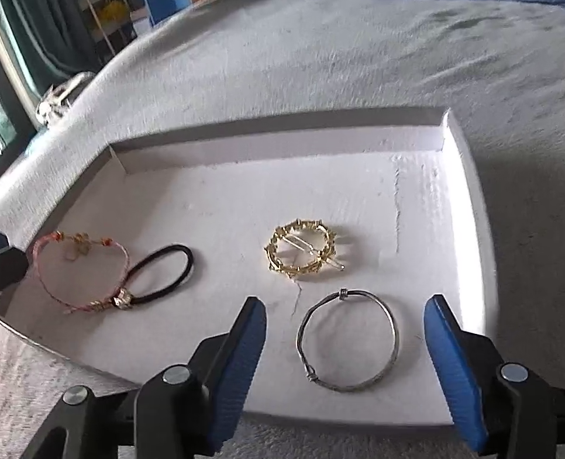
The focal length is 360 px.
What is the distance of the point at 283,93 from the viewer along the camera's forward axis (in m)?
0.360

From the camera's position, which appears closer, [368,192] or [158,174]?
[368,192]

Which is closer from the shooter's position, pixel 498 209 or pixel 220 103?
pixel 498 209

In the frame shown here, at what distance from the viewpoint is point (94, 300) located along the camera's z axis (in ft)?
0.731

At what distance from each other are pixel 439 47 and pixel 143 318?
0.413 m

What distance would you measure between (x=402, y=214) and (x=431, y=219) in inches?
0.71

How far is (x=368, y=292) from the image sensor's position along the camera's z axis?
6.74 inches

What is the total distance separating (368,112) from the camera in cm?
22.5

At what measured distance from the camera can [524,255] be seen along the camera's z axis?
0.529 ft

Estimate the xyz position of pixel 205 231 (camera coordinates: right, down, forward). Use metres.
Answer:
(-0.052, 0.001, 0.238)

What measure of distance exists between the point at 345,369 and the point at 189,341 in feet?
0.276

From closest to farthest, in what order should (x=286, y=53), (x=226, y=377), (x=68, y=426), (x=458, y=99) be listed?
1. (x=68, y=426)
2. (x=226, y=377)
3. (x=458, y=99)
4. (x=286, y=53)

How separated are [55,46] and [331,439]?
212.7 centimetres

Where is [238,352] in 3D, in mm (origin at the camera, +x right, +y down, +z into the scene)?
(-13, 33, 94)

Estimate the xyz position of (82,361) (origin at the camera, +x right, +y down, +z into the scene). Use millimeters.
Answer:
(-128, 81, 190)

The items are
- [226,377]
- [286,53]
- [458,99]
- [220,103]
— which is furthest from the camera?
[286,53]

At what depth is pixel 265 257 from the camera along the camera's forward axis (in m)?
0.208

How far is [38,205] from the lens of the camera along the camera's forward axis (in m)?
0.340

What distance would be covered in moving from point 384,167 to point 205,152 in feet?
0.465

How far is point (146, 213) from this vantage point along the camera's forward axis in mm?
270

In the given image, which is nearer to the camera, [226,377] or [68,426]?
[68,426]

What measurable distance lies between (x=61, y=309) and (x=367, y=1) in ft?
2.280

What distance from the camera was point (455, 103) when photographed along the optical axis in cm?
27.6
